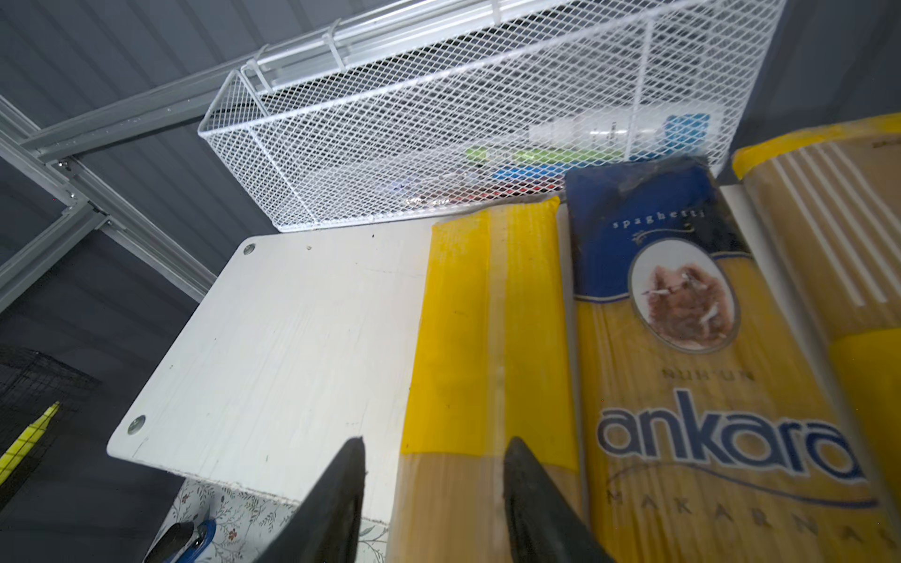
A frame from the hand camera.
Q1. What's the sideways correction so the jaws line up with the plain yellow bag at (487, 317)? Answer in a sentence.
A1. The side-to-side move that centers the gripper on the plain yellow bag at (487, 317) is 2.9 cm right.

Q2. The top board at (292, 341) is on the left or the right of the end effector? Answer in a sentence.
A2. Relative to the gripper, the top board at (292, 341) is on the left.

Q3. How far ahead of the fingertips is the top board at (292, 341), measured along the gripper's pointing direction? Answer in a sentence.
A3. The along-axis distance from the fingertips to the top board at (292, 341) works out to 12.8 cm.

Q4. What is the remaining forward travel for the fingers to reach the plain yellow bag at (487, 317)? Answer in a sentence.
A4. The gripper's remaining advance to be level with the plain yellow bag at (487, 317) is 7.5 cm.

